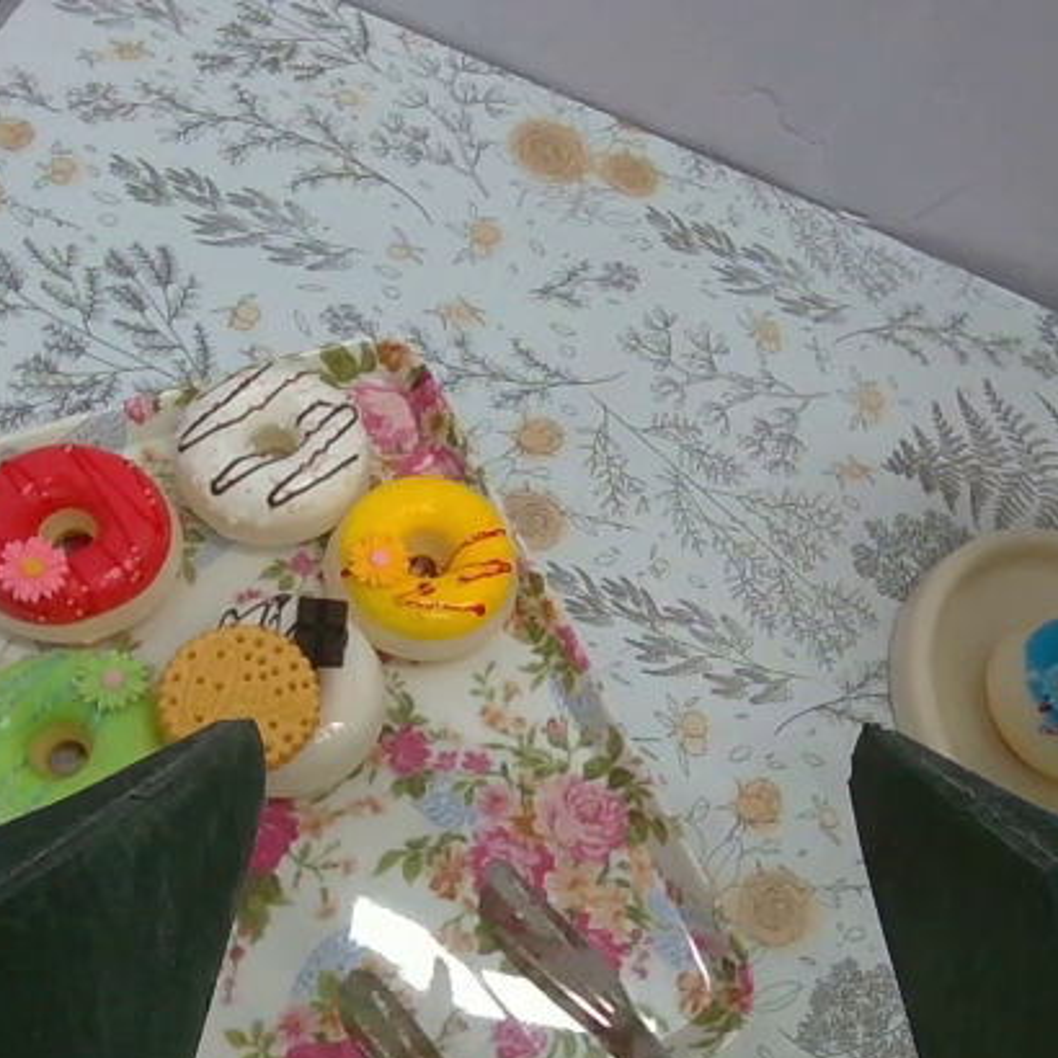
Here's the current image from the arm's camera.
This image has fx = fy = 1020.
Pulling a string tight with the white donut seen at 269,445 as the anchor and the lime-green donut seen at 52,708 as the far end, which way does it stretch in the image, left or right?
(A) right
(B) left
B

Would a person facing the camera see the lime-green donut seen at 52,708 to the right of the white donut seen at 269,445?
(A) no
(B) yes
B

